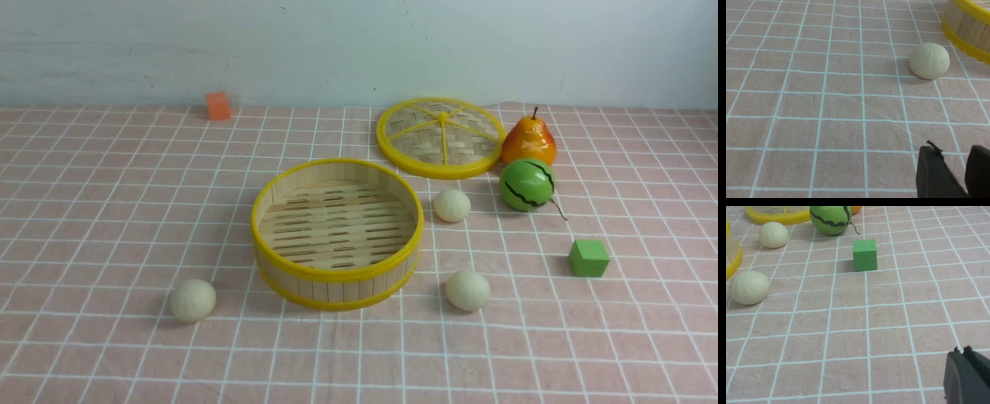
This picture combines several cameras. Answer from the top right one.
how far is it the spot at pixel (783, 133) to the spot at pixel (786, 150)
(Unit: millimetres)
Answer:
Roughly 21 millimetres.
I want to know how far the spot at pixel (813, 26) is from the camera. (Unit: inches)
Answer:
Roughly 16.8 inches.
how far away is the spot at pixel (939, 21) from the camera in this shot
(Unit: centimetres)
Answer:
Roughly 47.5 centimetres.
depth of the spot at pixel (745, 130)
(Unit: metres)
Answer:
Roughly 0.255 metres.
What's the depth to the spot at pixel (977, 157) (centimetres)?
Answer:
Roughly 10.4 centimetres.
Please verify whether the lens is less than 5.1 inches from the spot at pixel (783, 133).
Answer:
No.
